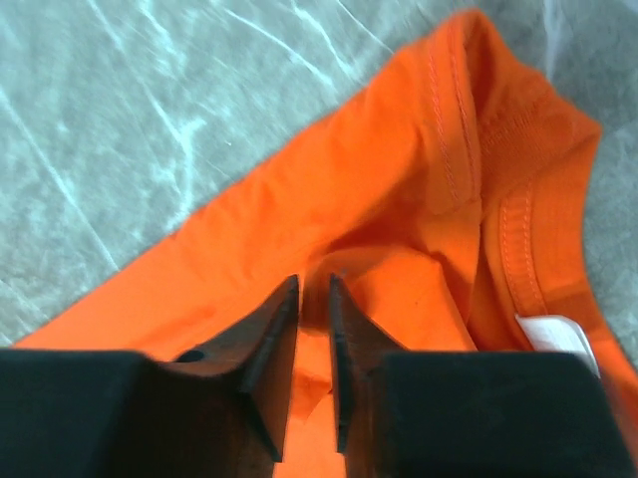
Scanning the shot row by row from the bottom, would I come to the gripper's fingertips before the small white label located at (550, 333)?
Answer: No.
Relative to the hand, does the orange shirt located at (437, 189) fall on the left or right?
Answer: Right.
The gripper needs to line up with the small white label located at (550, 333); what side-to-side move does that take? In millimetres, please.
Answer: Right by 97 millimetres.
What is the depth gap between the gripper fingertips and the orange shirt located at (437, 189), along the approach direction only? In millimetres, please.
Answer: About 21 millimetres.
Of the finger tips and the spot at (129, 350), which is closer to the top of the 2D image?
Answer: The finger tips.
